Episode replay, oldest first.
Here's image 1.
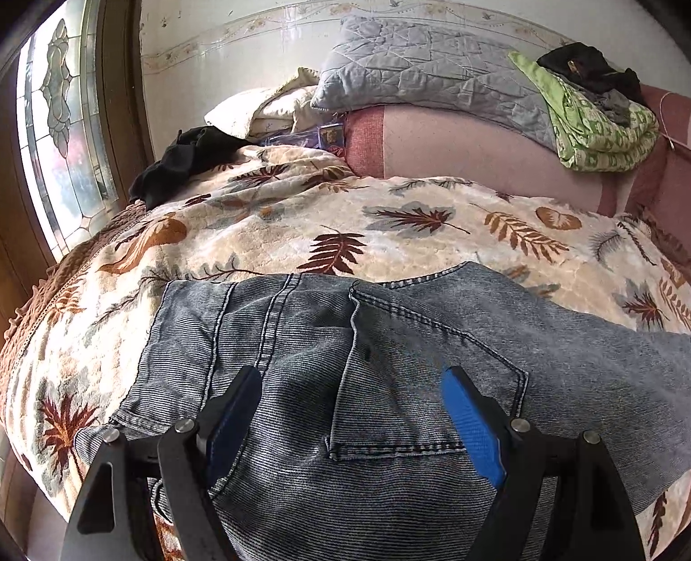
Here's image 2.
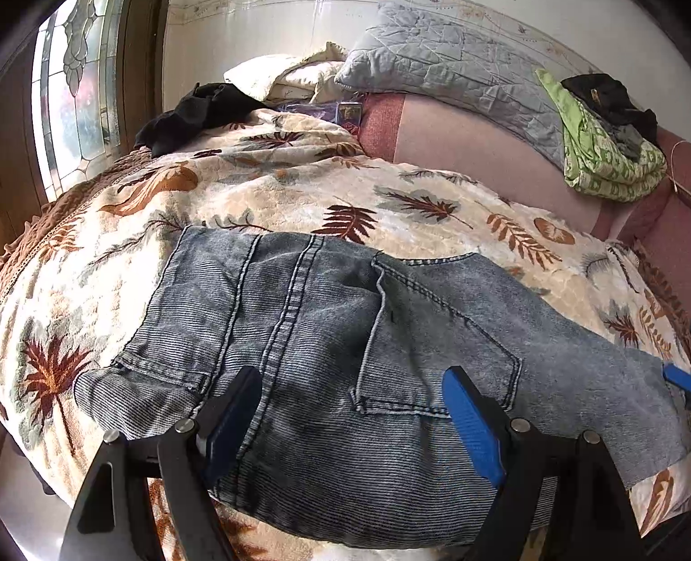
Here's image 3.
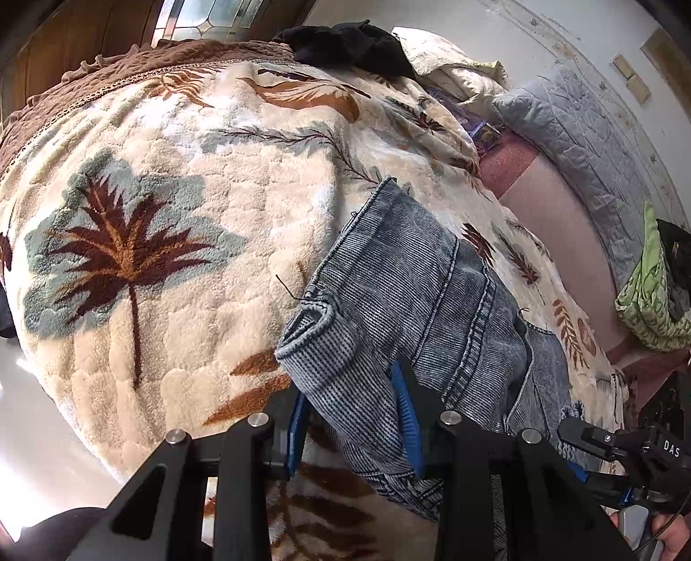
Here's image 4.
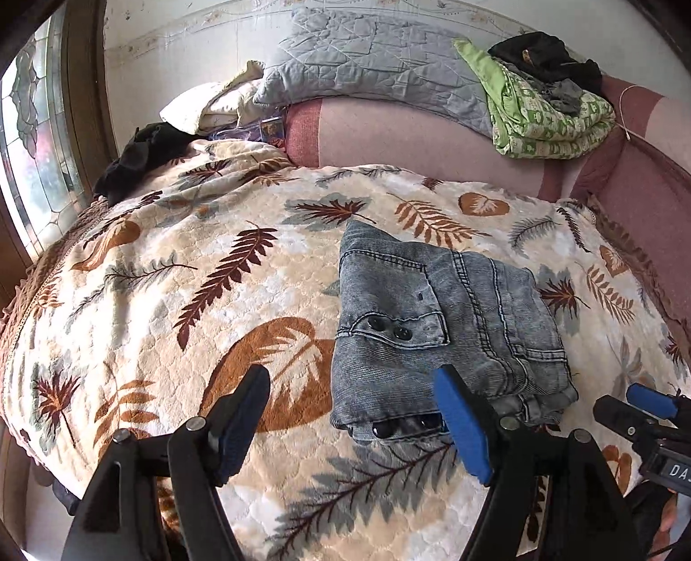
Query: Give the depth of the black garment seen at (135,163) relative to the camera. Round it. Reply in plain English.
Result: The black garment seen at (135,163) is at a depth of 51 cm.
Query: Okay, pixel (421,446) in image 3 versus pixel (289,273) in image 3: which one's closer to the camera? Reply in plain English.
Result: Of the two, pixel (421,446) in image 3 and pixel (289,273) in image 3, the one nearest the camera is pixel (421,446) in image 3.
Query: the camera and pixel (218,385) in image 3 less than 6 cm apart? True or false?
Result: false
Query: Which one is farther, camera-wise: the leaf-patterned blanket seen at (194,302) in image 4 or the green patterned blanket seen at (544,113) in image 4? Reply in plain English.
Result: Of the pair the leaf-patterned blanket seen at (194,302) in image 4 and the green patterned blanket seen at (544,113) in image 4, the one farther out is the green patterned blanket.
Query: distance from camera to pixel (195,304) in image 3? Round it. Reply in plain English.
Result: The estimated depth of pixel (195,304) in image 3 from the camera is 11 cm.
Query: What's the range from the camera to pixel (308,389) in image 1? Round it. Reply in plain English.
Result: The z-distance from the camera to pixel (308,389) in image 1 is 12 cm.
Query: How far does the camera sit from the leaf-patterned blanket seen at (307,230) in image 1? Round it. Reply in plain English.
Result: The leaf-patterned blanket seen at (307,230) in image 1 sits 35 cm from the camera.
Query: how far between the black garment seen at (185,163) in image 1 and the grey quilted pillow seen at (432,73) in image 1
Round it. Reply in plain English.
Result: Measured point to point, the black garment seen at (185,163) in image 1 and the grey quilted pillow seen at (432,73) in image 1 are 60 cm apart.
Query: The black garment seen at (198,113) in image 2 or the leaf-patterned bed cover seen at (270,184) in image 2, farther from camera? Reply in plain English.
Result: Seen from the camera, of the black garment seen at (198,113) in image 2 and the leaf-patterned bed cover seen at (270,184) in image 2 the further one is the black garment.
